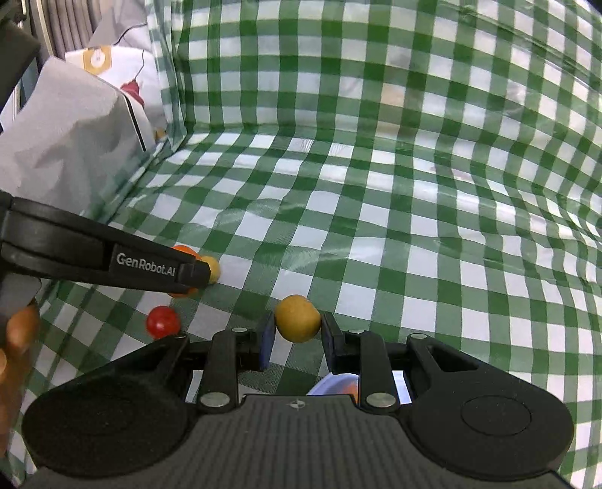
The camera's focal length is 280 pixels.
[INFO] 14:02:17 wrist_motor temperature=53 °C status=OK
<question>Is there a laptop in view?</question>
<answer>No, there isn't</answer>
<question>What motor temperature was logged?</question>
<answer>53 °C</answer>
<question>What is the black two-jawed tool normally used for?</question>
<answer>Gripping and picking up objects</answer>
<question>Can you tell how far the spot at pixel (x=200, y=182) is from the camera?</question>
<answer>34 centimetres</answer>
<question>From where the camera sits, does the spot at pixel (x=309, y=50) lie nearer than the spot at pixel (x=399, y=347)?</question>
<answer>no</answer>
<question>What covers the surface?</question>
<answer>A green and white checked cloth</answer>
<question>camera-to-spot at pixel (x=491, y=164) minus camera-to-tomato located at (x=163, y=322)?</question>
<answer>13 centimetres</answer>
